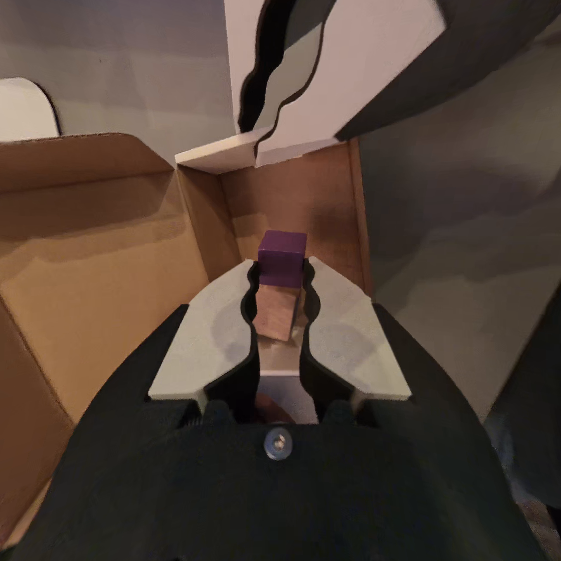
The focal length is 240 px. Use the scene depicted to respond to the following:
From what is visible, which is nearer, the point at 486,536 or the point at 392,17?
the point at 486,536

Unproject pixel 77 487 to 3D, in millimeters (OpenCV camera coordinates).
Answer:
(-40, 41, 46)

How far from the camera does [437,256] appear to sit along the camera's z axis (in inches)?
6.79

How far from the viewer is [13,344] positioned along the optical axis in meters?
0.123

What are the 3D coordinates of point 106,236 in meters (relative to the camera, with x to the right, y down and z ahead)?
(-0.099, -0.025, 0.135)

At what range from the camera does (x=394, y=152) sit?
6.26 inches

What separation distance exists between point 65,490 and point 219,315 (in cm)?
5.3

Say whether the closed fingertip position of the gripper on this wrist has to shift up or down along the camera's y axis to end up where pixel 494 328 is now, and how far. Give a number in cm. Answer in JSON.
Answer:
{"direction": "down", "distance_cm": 4.7}

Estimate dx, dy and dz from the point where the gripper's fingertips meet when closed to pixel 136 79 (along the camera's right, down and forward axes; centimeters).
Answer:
(-11.4, -14.9, 4.4)

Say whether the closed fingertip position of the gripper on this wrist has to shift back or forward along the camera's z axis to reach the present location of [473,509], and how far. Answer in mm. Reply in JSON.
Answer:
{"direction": "back", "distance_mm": 102}

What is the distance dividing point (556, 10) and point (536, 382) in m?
0.239

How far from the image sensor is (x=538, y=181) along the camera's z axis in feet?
0.475

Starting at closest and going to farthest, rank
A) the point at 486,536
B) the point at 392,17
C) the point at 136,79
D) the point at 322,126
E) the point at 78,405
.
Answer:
1. the point at 486,536
2. the point at 392,17
3. the point at 322,126
4. the point at 78,405
5. the point at 136,79

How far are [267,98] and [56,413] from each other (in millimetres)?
242

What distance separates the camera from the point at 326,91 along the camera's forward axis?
0.080m

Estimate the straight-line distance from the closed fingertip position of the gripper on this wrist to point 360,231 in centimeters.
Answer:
6.0

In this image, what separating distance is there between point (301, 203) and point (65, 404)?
202 mm

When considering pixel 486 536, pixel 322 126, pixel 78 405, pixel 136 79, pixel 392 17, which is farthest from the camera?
pixel 136 79

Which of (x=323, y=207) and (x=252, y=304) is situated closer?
(x=252, y=304)

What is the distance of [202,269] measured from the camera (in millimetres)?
160

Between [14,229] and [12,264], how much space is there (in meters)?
0.018

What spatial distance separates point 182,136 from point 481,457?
24.3 cm

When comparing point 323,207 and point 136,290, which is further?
point 323,207

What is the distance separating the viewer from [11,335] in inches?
4.85

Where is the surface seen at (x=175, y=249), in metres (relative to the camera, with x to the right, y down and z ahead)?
(-0.067, -0.020, 0.151)

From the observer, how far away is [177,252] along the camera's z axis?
0.499 ft

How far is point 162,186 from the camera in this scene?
14.1 cm
